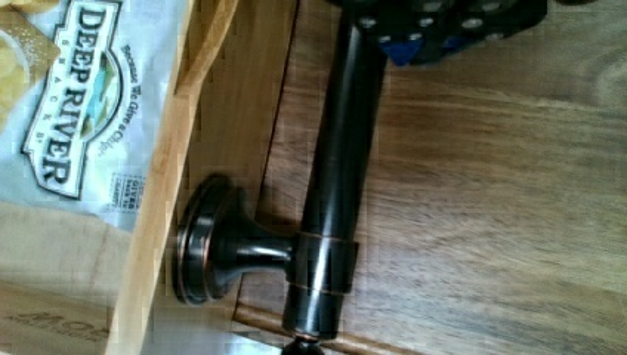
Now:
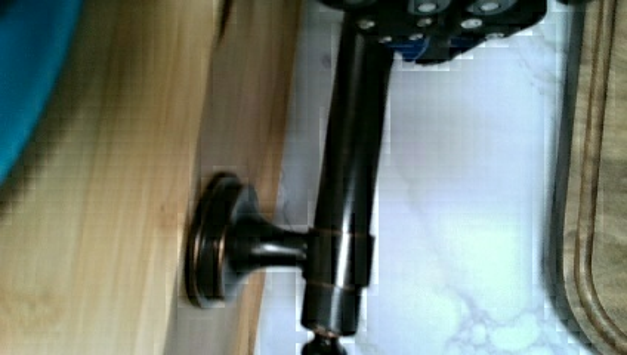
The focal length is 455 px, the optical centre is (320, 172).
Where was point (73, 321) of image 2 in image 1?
out of view
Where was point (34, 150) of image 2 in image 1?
out of view
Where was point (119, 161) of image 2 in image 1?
out of view
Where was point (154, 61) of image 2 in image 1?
out of view
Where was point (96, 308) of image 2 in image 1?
out of view
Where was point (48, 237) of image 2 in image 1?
out of view
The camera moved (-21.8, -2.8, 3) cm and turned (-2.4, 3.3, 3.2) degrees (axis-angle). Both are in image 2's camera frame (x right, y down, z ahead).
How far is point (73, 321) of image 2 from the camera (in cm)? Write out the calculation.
Same point in image 1: out of view, so can't triangulate
Estimated depth ≈ 12.0 cm
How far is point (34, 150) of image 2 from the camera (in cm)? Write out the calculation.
Same point in image 1: out of view, so can't triangulate
Estimated depth ≈ 12.5 cm
